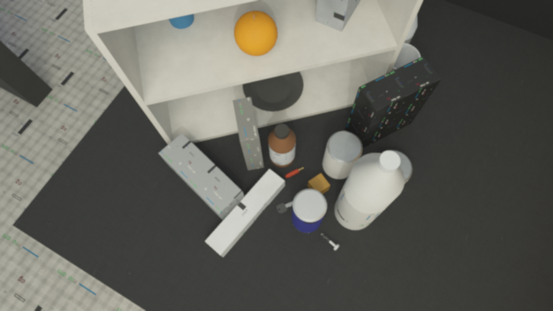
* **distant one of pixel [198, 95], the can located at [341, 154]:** pixel [198, 95]
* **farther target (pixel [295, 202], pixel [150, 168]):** pixel [150, 168]
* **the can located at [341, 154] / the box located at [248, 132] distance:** 199 mm
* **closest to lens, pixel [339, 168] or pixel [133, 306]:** pixel [339, 168]
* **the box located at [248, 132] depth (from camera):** 729 mm
